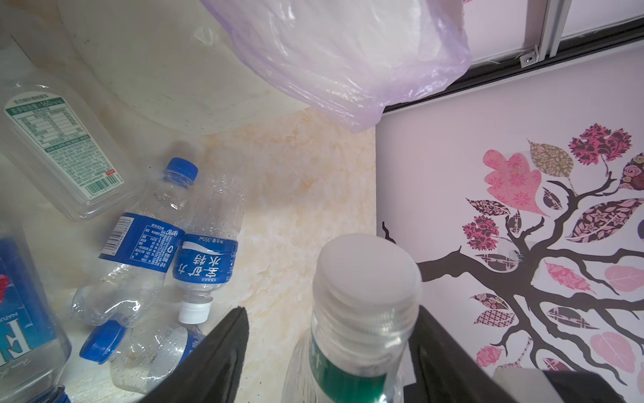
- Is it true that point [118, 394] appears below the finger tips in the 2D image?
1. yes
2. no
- 1
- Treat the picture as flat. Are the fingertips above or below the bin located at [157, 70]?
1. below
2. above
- 1
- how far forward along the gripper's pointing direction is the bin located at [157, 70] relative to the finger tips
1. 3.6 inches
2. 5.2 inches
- 2
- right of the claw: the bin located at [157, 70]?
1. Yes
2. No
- 2
